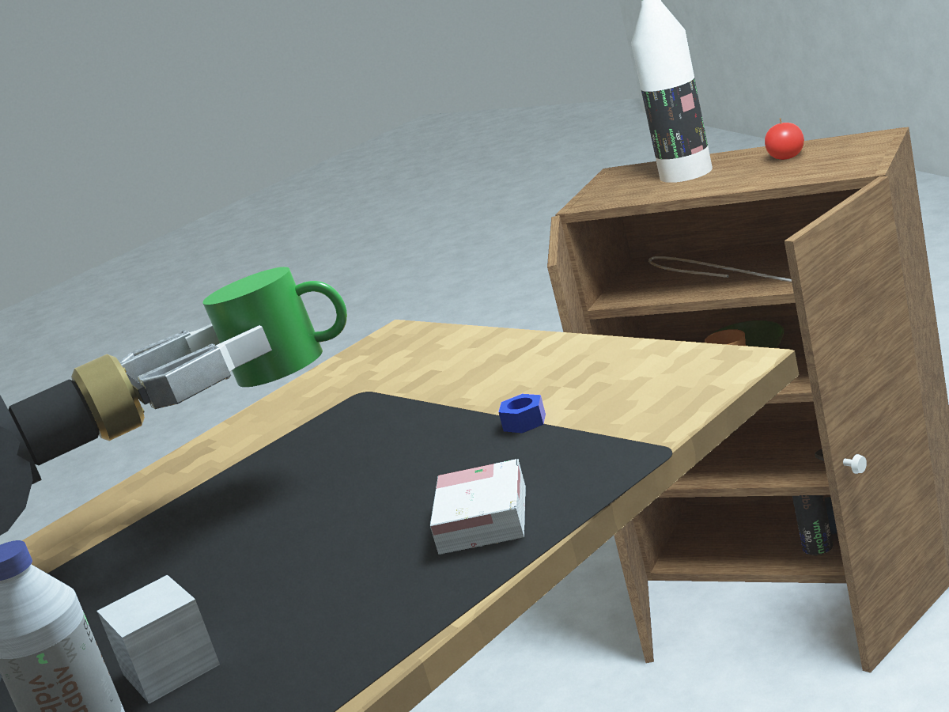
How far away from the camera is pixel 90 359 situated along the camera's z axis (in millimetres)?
4694

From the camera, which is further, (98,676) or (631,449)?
(631,449)

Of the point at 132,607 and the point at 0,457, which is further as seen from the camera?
the point at 0,457

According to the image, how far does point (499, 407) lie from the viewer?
1.336 meters

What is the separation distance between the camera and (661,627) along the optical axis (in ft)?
7.727

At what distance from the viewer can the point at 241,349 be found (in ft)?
3.948

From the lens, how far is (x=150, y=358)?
1267mm

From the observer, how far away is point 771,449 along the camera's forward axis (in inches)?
96.05

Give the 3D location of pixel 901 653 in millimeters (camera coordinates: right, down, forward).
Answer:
(661, 461, 2126)

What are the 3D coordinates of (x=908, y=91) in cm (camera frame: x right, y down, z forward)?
(132.9, -81.0, 420.2)

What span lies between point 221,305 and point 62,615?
37.5 centimetres

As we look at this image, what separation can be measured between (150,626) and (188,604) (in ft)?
0.102

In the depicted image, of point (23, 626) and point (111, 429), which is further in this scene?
point (111, 429)

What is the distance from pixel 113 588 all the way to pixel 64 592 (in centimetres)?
25.7

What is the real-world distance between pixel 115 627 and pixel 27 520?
2.682 metres

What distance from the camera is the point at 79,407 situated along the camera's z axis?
1178 mm

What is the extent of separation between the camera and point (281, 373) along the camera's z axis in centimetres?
123.5
